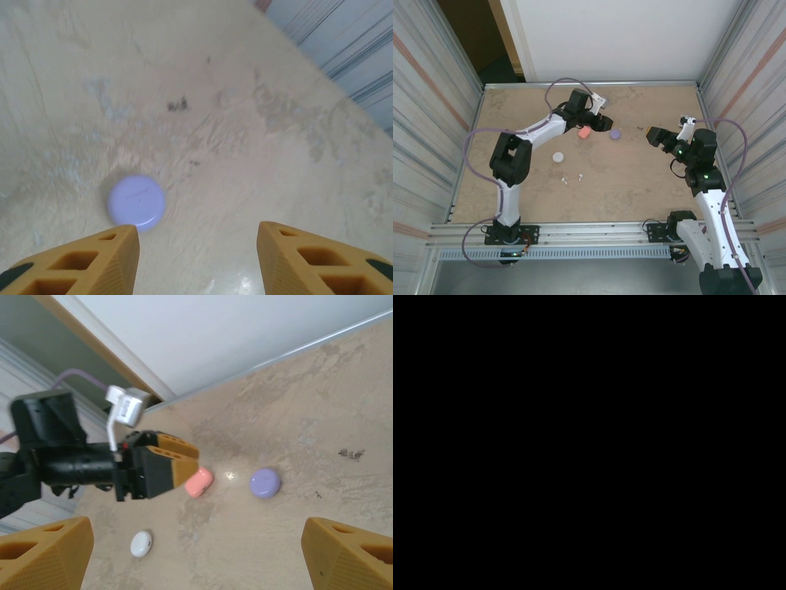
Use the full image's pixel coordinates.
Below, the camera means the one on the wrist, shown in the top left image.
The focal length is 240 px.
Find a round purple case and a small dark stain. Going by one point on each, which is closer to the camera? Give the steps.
Round purple case: pixel (135, 201), depth ≈ 20.3 cm
Small dark stain: pixel (177, 106), depth ≈ 28.9 cm
Compare the depths: 20.3 < 28.9
Closer: round purple case
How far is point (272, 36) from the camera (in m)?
0.451
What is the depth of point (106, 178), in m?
0.219
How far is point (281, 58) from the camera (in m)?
0.433
